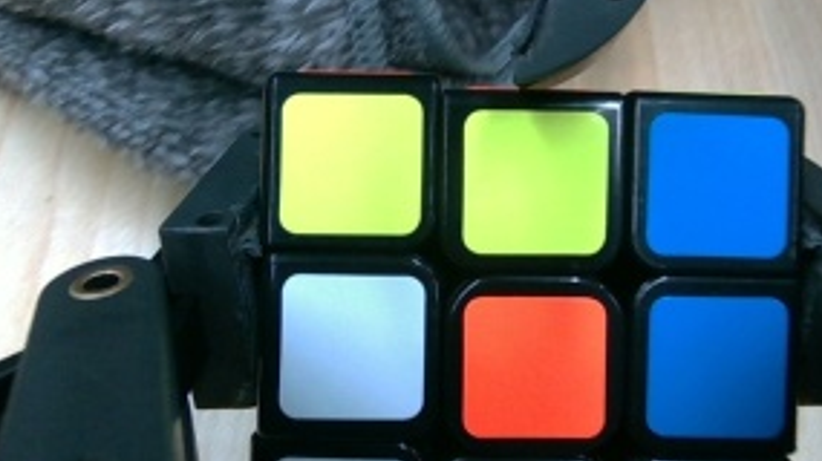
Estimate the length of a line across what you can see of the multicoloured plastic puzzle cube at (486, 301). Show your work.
Physical span ≈ 4.9 cm
Edge pixels: (266, 296), (794, 310)
Span in the image = √((794 − 266)² + (310 − 296)²) = 528 px
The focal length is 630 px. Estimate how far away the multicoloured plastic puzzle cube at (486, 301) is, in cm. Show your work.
Depth = focal length × physical span ÷ span in the image = 630 × 4.9 ÷ 528 = 5.8 cm
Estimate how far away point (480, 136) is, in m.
0.059
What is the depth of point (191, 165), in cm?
11.8
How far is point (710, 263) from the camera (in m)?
0.058
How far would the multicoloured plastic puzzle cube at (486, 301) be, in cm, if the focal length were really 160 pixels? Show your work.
Depth = focal length × physical span ÷ span in the image = 160 × 4.9 ÷ 528 = 1.5 cm
